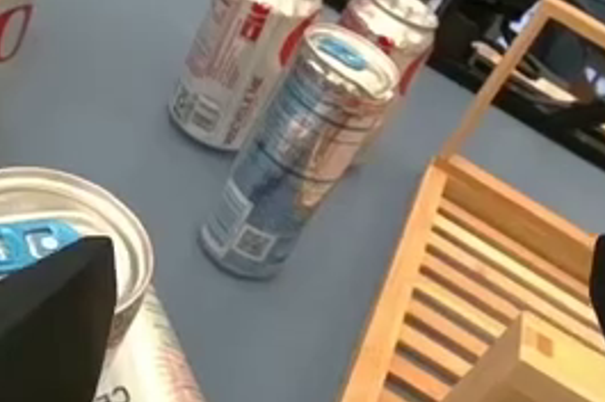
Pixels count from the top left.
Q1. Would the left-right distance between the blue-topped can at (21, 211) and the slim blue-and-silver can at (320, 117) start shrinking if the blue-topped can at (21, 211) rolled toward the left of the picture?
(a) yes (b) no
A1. (b)

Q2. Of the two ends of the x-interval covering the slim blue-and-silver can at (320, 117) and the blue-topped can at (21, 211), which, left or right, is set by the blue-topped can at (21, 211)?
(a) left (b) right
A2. (a)

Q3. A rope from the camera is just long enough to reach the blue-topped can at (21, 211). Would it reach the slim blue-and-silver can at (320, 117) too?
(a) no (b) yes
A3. (a)

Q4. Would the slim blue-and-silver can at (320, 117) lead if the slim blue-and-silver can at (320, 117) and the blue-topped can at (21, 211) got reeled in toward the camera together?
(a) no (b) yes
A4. (a)

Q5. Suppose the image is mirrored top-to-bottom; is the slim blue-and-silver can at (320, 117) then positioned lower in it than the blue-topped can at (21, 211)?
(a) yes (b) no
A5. (a)

